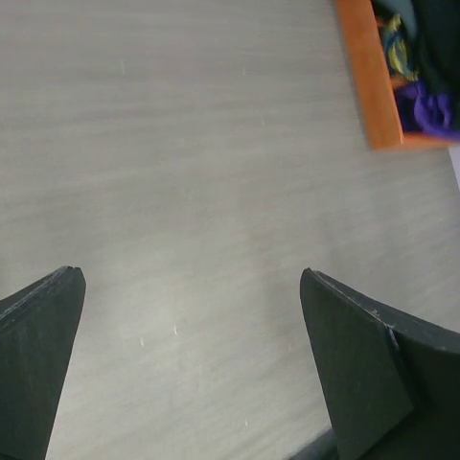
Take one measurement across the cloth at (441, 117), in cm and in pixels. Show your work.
Physical span ≈ 6.0 cm
Opposite edges: (438, 137), (446, 95)
Apparent span = √((446 − 438)² + (137 − 95)²) = 43 px
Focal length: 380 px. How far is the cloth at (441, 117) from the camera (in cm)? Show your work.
Depth = focal length × physical span / apparent span = 380 × 6.0 / 43 = 53.0 cm
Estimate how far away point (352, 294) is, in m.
0.113
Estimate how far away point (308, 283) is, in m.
0.141
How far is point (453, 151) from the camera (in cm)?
67.2
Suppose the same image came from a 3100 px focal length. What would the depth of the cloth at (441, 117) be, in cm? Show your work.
Depth = focal length × physical span / apparent span = 3100 × 6.0 / 43 = 432.6 cm
